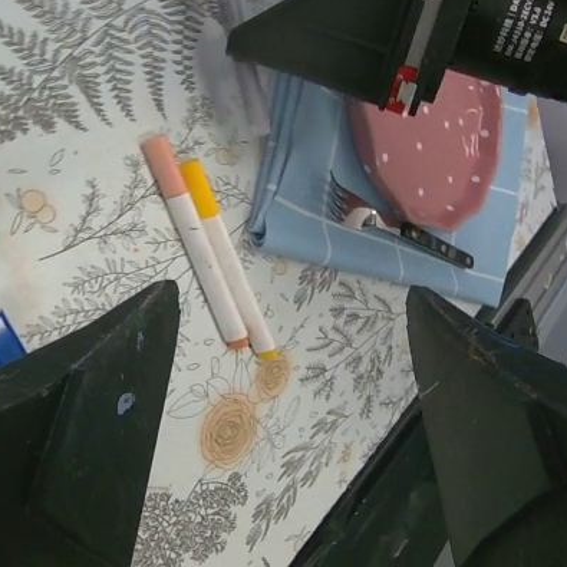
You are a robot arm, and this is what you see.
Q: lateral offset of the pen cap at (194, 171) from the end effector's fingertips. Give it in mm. 51 to the left
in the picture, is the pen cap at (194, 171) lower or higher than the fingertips higher
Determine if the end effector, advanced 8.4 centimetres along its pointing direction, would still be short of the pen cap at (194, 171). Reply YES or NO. YES
